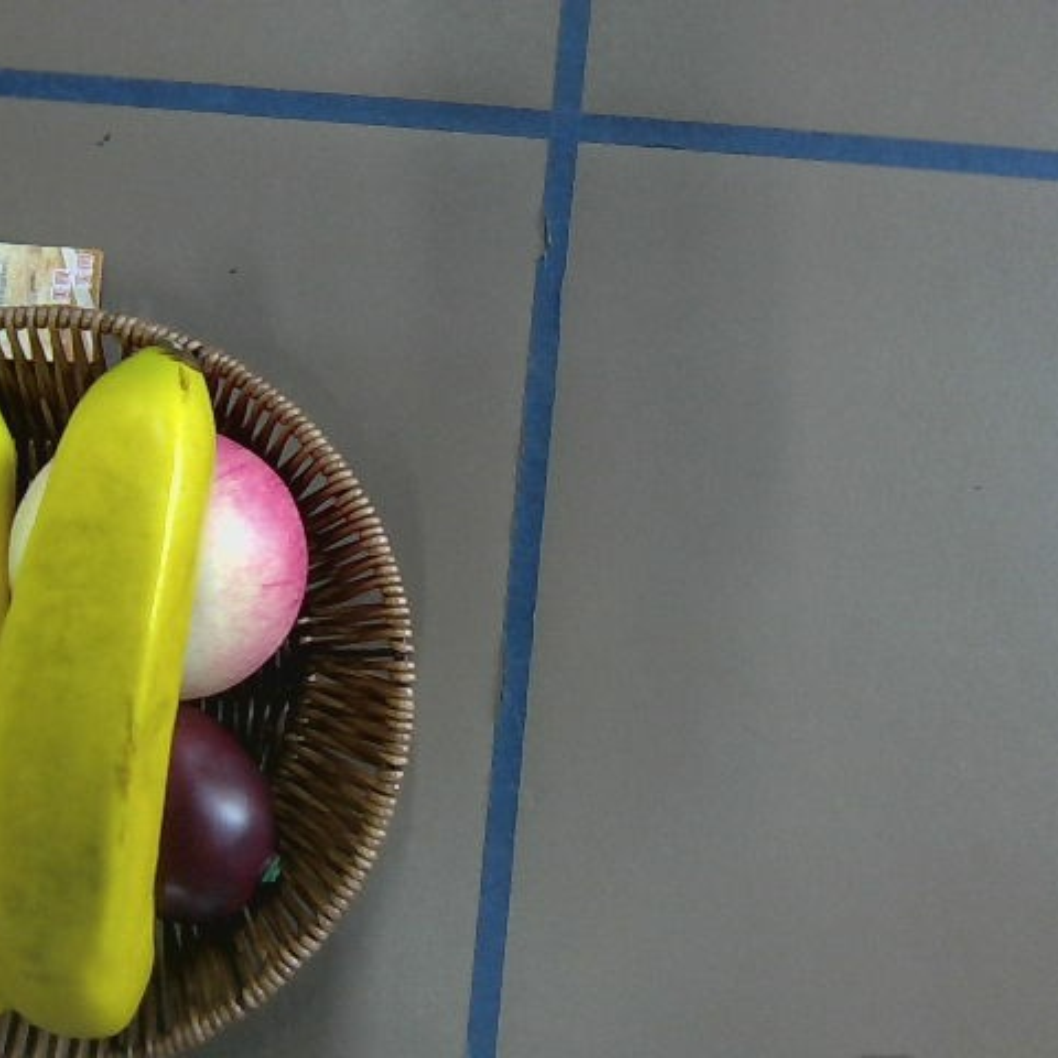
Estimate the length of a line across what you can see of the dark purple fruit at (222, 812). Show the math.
Physical size ≈ 5.5 cm
Edge pixels: (210, 922), (231, 734)
Apparent size = √((231 - 210)² + (922 - 734)²) = 189 px
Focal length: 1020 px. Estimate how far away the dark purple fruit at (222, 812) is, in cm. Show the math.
Depth = focal length × physical size / apparent size = 1020 × 5.5 / 189 = 29.7 cm
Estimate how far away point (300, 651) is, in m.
0.338
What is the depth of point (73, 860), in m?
0.225
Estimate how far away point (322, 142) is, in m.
0.355
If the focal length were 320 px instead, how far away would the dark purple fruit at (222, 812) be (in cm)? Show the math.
Depth = focal length × physical size / apparent size = 320 × 5.5 / 189 = 9.3 cm
